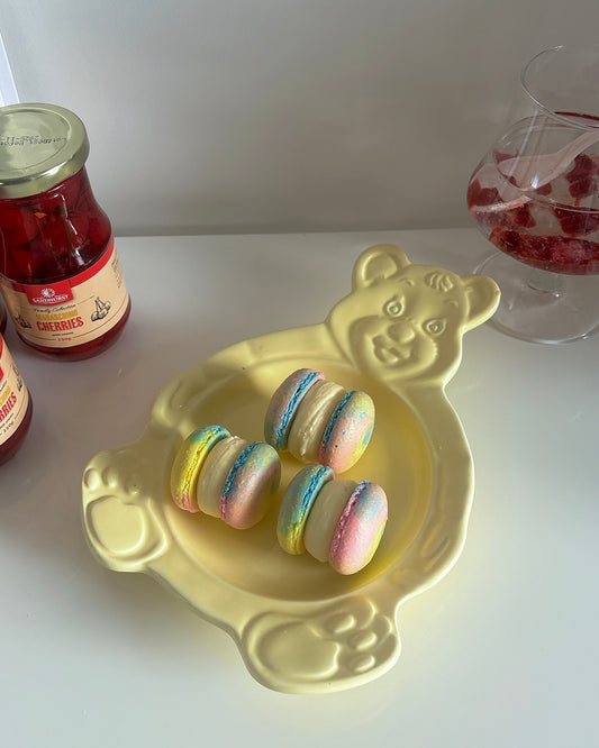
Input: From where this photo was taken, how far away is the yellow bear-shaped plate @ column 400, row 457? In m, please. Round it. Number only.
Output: 0.65
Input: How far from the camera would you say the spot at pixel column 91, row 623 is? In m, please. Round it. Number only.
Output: 0.59
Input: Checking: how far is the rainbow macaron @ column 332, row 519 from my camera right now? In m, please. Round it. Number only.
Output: 0.57
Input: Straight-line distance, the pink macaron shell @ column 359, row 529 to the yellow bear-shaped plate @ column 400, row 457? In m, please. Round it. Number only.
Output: 0.09
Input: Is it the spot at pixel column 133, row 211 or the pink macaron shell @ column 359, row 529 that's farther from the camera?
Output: spot at pixel column 133, row 211
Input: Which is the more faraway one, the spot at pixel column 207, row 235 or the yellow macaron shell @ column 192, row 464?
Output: spot at pixel column 207, row 235
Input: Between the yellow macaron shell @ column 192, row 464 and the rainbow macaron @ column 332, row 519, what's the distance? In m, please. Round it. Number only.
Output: 0.08
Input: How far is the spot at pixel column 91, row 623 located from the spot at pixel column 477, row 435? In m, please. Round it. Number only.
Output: 0.24
